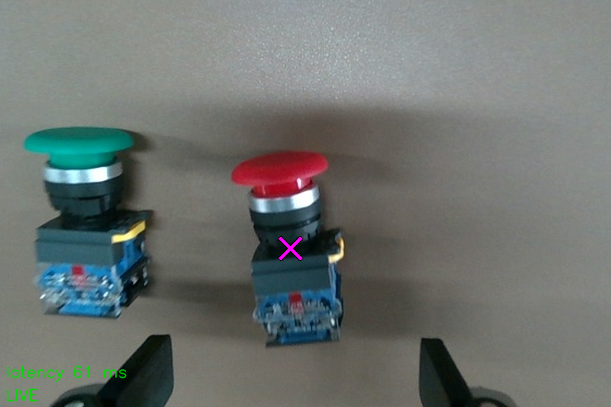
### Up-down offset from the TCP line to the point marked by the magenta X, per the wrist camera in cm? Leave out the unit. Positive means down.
-3.7

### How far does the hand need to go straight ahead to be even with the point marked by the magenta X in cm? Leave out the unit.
1.4

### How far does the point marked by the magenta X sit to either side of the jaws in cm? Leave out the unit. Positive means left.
0.4

